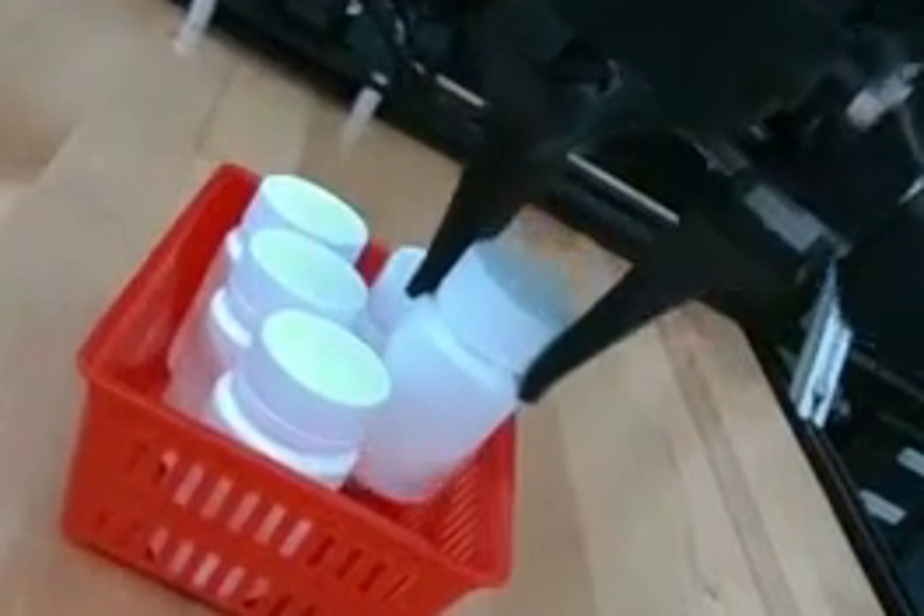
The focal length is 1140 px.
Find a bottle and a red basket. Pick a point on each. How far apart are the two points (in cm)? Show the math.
Bottle: pixel (477, 330), depth ≈ 30.5 cm
Red basket: pixel (337, 568), depth ≈ 28.6 cm
Difference across the image ≈ 7.2 cm
Depth difference = 30.5 - 28.6 = 1.9 cm
Straight-line distance = √(difference across the image² + depth difference²) = √(7.2² + 1.9²) = 7.4 cm
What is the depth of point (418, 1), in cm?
70.0
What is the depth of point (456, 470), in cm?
33.3
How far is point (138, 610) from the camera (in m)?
0.292
